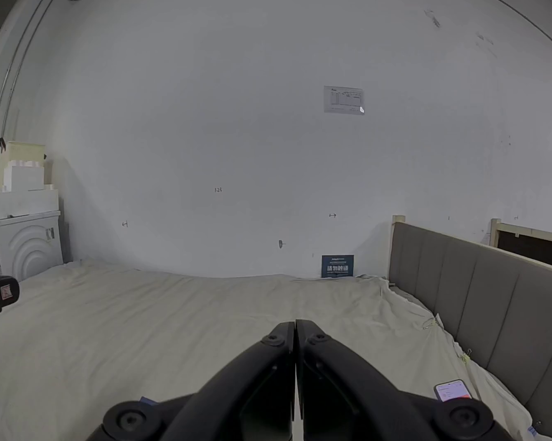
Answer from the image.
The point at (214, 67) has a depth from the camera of 45.4 inches.
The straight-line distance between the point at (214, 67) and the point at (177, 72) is 9.4 inches.
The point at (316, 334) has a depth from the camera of 3.4 inches.
